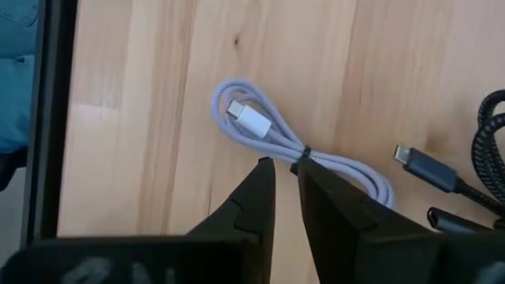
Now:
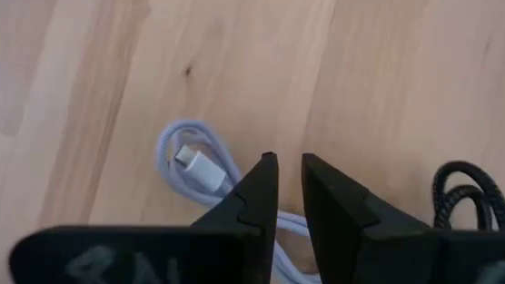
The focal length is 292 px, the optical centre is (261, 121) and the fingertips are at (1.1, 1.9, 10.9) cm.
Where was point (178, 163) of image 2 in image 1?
[231, 116]
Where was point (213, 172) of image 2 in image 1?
[260, 122]
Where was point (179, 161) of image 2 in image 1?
[231, 114]
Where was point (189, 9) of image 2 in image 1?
out of view
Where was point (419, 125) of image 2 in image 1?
[463, 59]
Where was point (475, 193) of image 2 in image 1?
out of view
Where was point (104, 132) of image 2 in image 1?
[178, 99]
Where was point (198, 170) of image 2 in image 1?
[246, 120]
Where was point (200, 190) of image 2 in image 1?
[251, 137]
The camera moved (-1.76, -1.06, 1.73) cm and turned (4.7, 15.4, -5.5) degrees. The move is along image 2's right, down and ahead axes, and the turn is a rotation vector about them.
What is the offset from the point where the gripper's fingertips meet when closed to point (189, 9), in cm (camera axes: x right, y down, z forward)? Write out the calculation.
In image 1: out of view, so can't triangulate
Depth by eye ≈ 13.6 cm
Right of the camera = (x − centre x) × depth / focal length = (189 − 261) × 13.6 / 292 = -3.4 cm
Down from the camera = (y − centre y) × depth / focal length = (9 − 121) × 13.6 / 292 = -5.2 cm
Offset = (right, down, depth) − fingertips = (-3.4, -5.2, 13.6) − (1.1, 1.9, 10.9) = (-4.5, -7.1, 2.7) cm
If I closed now, would that point be between the fingertips? no
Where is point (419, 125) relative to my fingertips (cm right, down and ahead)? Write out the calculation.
In image 1: (463, 59)
Lens distortion: small
Without the rotation = (463, 59) rotated by (-4.7, -15.4, 5.5) degrees = (365, 103)
Parallax in x = 365 − 419 = -54 px
Pixels from centre = 365 − 261 = 104 px
Depth = (focal length × move right − pixels from centre × move ahead) / parallax = (292 × (-1.76) − 104 × 1.73) / (-54) = (-513.92 − 179.92) / (-54) = -693.84 / (-54) = 12.8 cm
Right of the camera = (x − centre x) × depth / focal length = (419 − 261) × 12.8 / 292 = 6.9 cm
Down from the camera = (y − centre y) × depth / focal length = (125 − 121) × 12.8 / 292 = 0.2 cm
Offset = (right, down, depth) − fingertips = (6.9, 0.2, 12.8) − (1.1, 1.9, 10.9) = (5.8, -1.7, 1.9) cm
If I closed now, would that point be between the fingertips? no
